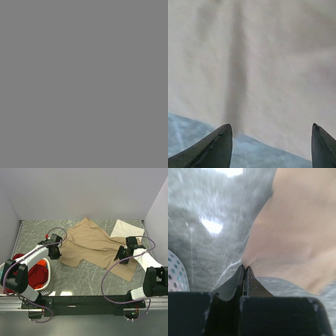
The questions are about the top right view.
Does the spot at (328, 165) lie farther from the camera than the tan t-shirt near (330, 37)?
No.

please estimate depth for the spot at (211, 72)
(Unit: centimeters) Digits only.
22.1

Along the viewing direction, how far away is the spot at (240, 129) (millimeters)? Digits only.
242

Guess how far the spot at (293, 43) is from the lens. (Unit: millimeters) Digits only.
177

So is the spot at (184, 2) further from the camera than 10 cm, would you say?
Yes.

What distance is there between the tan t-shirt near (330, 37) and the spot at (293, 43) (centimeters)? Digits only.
2.4

